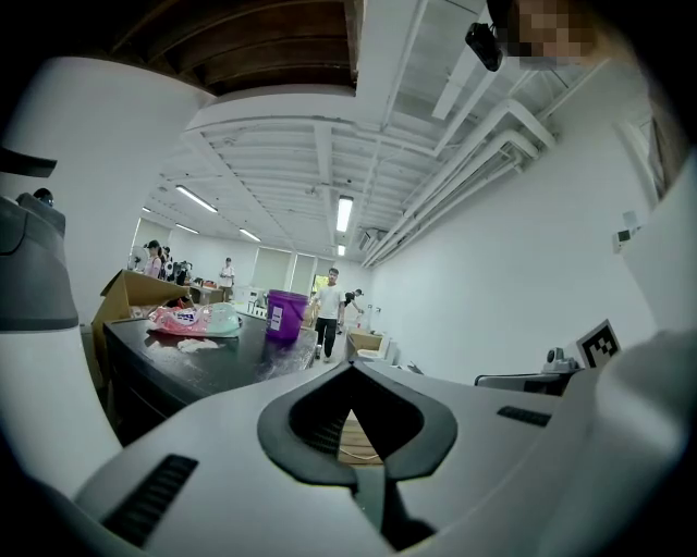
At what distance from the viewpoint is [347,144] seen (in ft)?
4.831

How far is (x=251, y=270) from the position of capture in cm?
426.0

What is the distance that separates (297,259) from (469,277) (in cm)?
418.7

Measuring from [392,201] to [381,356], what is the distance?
250.7 cm

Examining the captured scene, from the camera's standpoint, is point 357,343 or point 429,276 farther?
point 357,343

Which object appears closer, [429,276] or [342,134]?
[342,134]

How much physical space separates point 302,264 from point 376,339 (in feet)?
9.758

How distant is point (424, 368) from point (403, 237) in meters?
2.431

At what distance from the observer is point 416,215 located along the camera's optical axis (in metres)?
2.046

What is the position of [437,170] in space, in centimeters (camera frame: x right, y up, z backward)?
(102.2, 127.8, -153.7)

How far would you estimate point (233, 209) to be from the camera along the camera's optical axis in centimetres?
341.7

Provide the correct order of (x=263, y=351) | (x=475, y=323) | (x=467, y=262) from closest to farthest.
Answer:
(x=263, y=351) < (x=475, y=323) < (x=467, y=262)

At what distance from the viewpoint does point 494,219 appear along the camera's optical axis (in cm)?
109.8

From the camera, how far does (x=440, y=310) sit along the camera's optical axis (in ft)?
5.761

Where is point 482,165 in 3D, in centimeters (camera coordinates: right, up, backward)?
(120.7, 103.8, -104.1)

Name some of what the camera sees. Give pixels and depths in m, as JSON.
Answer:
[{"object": "black machine", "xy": [206, 364], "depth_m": 0.254}]

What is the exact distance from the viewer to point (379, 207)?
2.652 m

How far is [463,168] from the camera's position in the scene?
1.082 metres
